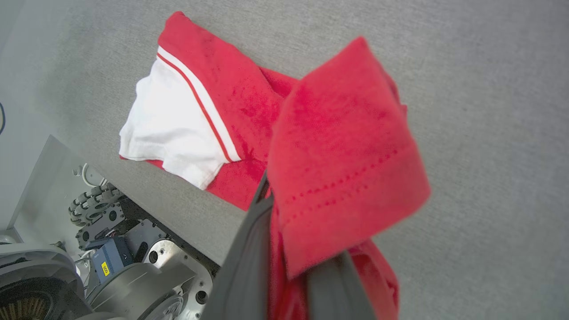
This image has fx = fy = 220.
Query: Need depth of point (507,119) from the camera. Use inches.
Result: 6.8 in.
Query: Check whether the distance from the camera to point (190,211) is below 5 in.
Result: No.
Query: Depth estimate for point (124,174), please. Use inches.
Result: 10.8 in.
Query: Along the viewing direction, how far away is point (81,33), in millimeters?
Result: 309 mm.
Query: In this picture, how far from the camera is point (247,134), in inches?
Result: 8.3 in.
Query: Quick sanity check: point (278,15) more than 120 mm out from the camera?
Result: Yes.
